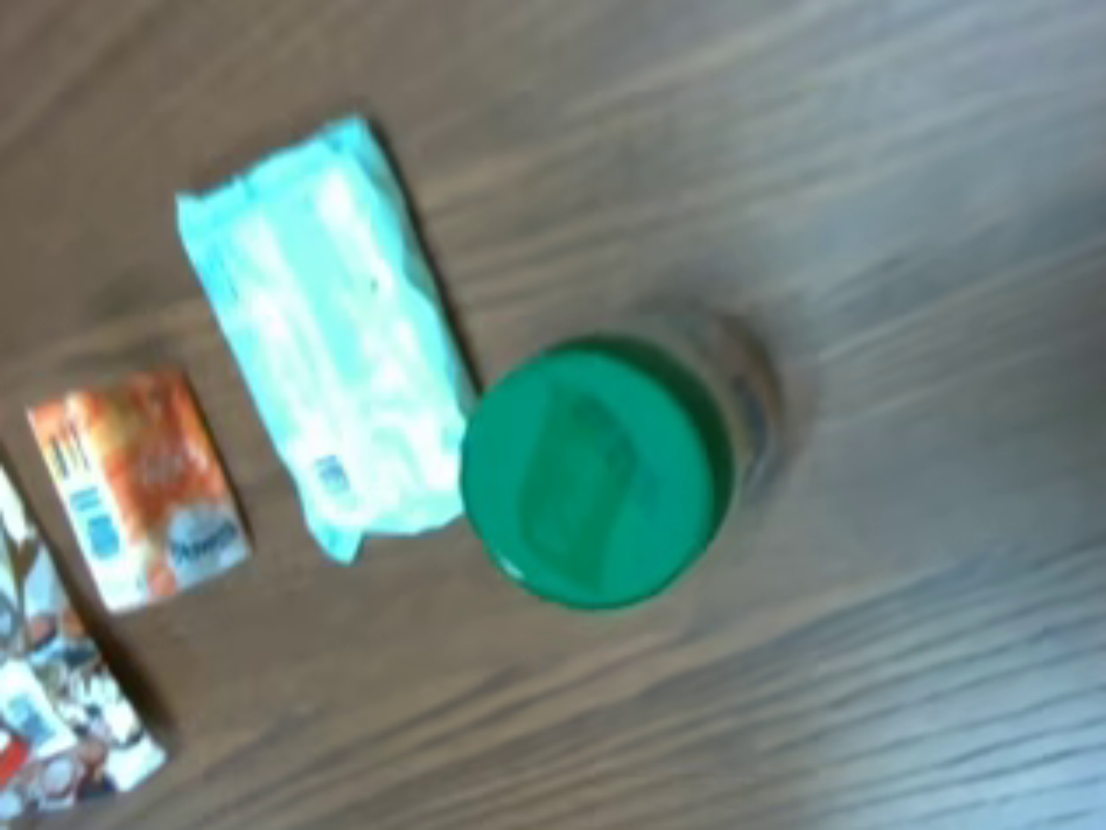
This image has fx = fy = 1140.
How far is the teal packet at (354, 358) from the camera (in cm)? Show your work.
Actual size: about 12.7 cm
Endpoints: (266, 158), (429, 526)
Apparent size = sqrt((429 - 266)^2 + (526 - 158)^2) = 402 px
Distance = focal length * actual size / apparent size = 1140 * 12.7 / 402 = 36.0 cm
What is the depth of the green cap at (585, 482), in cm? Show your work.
Actual size: about 6.7 cm
Endpoints: (487, 548), (711, 399)
Apparent size = sqrt((711 - 487)^2 + (548 - 399)^2) = 269 px
Distance = focal length * actual size / apparent size = 1140 * 6.7 / 269 = 28.4 cm
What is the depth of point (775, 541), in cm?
34.9
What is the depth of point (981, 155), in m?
0.299
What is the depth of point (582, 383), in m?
0.268
